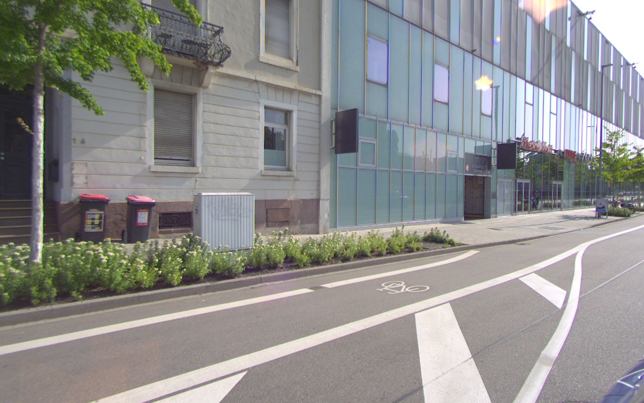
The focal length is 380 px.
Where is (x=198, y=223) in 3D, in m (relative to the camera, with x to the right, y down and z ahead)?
(-2.36, 0.40, 7.26)

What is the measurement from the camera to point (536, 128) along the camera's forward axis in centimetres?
2726

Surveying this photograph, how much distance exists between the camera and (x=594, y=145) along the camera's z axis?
3701 cm

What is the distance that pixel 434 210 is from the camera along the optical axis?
1896cm

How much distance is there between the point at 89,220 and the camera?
334 inches

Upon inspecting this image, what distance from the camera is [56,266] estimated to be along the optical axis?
5257 millimetres

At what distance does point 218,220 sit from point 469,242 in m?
8.22

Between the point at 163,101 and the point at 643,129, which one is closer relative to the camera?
the point at 163,101

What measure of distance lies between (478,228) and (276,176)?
31.5 feet

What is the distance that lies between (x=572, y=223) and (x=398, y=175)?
1109cm

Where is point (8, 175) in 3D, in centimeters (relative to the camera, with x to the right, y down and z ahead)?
(-748, -59, 909)

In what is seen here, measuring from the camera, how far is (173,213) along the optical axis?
34.2 ft

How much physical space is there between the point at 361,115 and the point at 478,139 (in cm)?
976

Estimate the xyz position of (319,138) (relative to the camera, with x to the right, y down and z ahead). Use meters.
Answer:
(-0.09, -2.18, 13.54)

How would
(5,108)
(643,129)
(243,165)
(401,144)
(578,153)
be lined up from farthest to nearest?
(643,129) > (578,153) > (401,144) > (243,165) > (5,108)

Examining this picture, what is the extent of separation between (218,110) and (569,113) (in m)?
32.2

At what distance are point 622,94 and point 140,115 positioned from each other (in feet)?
176

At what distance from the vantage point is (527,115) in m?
26.1

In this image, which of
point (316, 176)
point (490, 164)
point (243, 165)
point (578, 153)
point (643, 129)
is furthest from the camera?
point (643, 129)

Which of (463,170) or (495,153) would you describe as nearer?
(463,170)

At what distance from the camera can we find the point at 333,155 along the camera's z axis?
46.9 feet

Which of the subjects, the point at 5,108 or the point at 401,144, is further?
the point at 401,144

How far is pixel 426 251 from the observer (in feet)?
32.8
